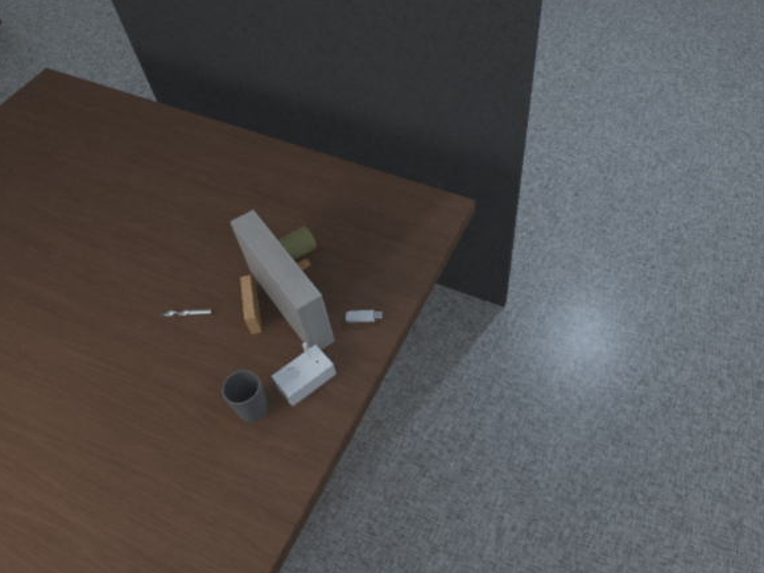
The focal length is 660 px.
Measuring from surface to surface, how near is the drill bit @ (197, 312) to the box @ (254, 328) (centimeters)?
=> 5 cm.
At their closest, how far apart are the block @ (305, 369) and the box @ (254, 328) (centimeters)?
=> 9 cm.
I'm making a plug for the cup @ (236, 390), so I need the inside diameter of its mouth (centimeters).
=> 4 cm.
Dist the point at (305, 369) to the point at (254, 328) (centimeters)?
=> 12 cm.
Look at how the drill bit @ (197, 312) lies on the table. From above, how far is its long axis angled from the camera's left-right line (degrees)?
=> 0 deg.
